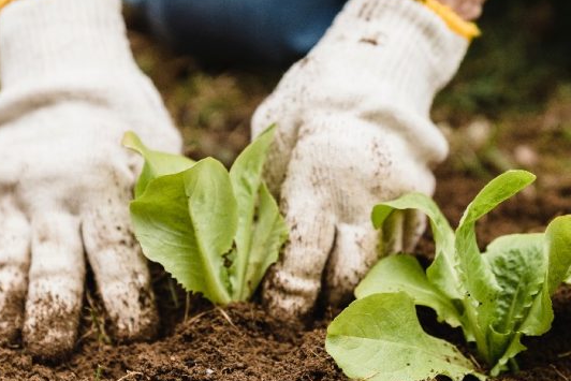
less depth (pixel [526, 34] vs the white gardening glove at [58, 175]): The white gardening glove at [58, 175]
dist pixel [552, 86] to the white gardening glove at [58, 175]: 480 millimeters
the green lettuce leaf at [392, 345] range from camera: 750 millimeters
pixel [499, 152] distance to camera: 1062 millimeters
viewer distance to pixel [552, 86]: 1176 millimeters
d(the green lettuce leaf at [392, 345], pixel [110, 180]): 188 millimeters
